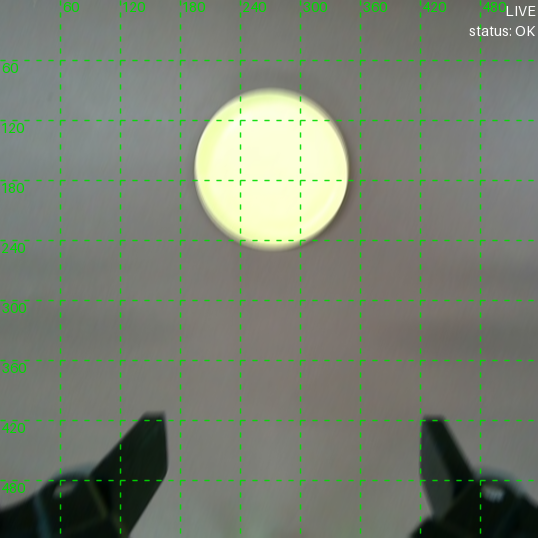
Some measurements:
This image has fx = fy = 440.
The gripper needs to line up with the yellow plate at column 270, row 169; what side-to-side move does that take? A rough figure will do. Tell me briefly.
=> Looks like 6 centimetres to the left.
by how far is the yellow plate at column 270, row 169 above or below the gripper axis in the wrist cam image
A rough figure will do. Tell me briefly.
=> A correction of 14 centimetres up.
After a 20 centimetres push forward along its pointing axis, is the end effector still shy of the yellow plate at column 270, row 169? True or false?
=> true
